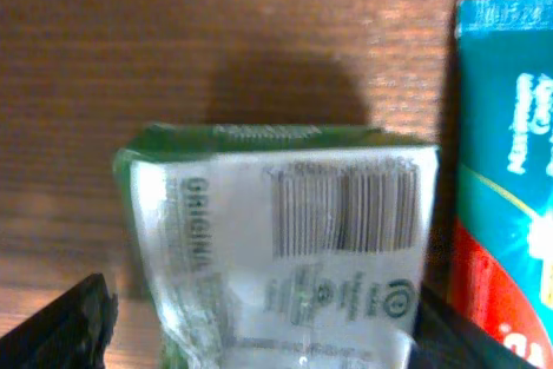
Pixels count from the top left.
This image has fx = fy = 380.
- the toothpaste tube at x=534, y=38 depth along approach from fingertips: 1.1 cm
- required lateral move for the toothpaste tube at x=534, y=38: Right
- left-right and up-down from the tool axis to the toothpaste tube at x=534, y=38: Right by 6.4 cm, up by 6.0 cm
